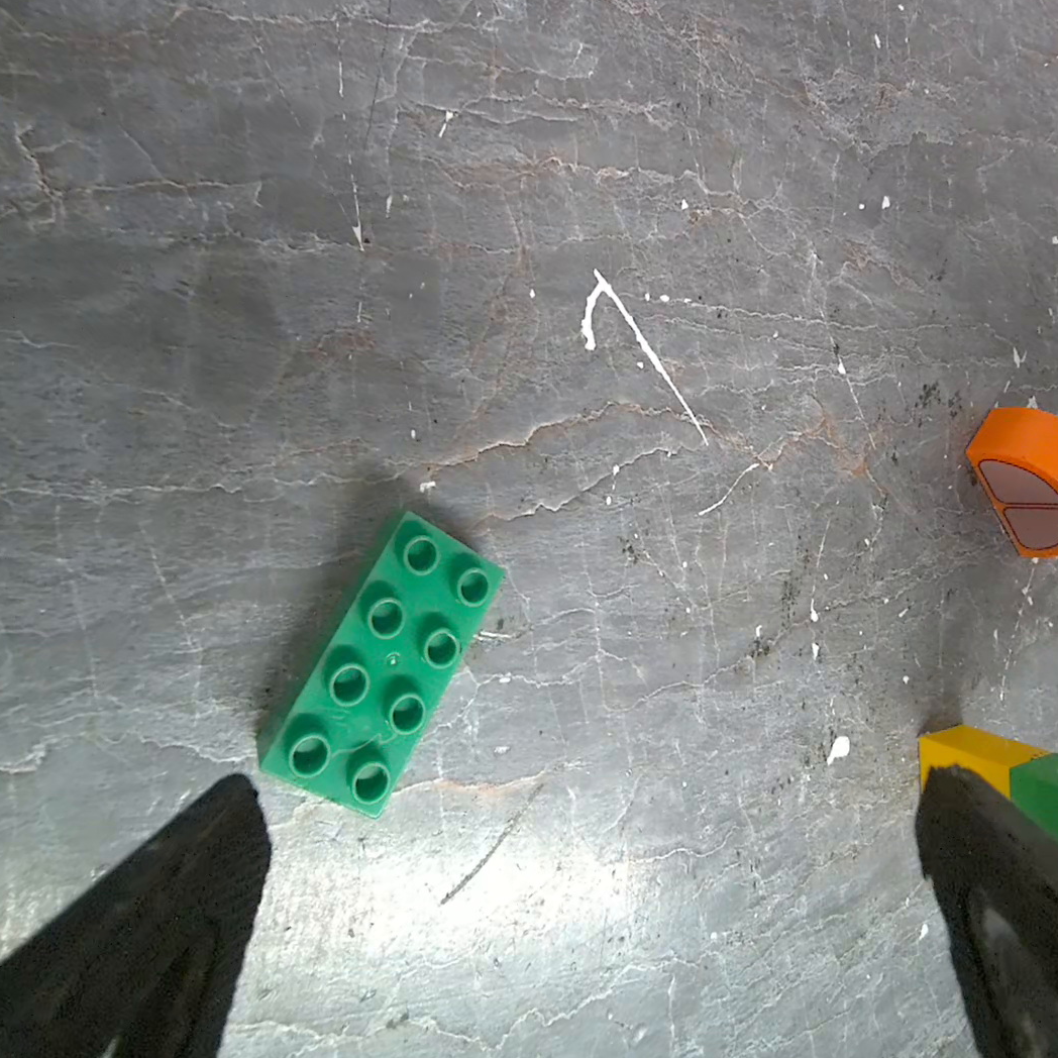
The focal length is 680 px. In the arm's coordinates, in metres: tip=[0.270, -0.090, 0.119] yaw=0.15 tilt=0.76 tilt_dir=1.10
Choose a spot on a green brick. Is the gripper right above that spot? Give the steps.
Green brick: pixel (341, 742)
Where the gripper would land: (431, 692)
Error right in the image ≈ -0.021 m
Error up in the image ≈ -0.009 m
Image right, in the arm's axes = (cos(yaw), sin(yaw)) = (cos(0.15), sin(0.15)) = (0.989, 0.149)
Image up, in the arm's axes = (-sin(yaw), cos(yaw)) = (-0.149, 0.989)
Move = error right * image right + error up * image up = -0.021 * (0.989, 0.149) + (-0.009) * (-0.149, 0.989) = (-0.019, -0.012) m
Target = tip + move = (0.270, -0.090) + (-0.019, -0.012) = (0.251, -0.102) m
Distance to move = sqrt((-0.019)^2 + (-0.012)^2) = 0.022 m
Lined up (within 0.02 m)? 0.022 >= 0.02, so no
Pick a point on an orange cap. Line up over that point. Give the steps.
Orange cap: pixel (1041, 468)
Where the gripper would land: (431, 692)
Error right in the image ≈ 0.262 m
Error up in the image ≈ 0.062 m
Image right, in the arm's axes = (cos(yaw), sin(yaw)) = (cos(0.15), sin(0.15)) = (0.989, 0.149)
Image up, in the arm's axes = (-sin(yaw), cos(yaw)) = (-0.149, 0.989)
Move = error right * image right + error up * image up = 0.262 * (0.989, 0.149) + 0.062 * (-0.149, 0.989) = (0.250, 0.100) m
Target = tip + move = (0.270, -0.090) + (0.250, 0.100) = (0.520, 0.010) m
Distance to move = sqrt(0.250^2 + 0.100^2) = 0.269 m
Lined up before moving (within 0.02 m)? 0.269 >= 0.02, so no
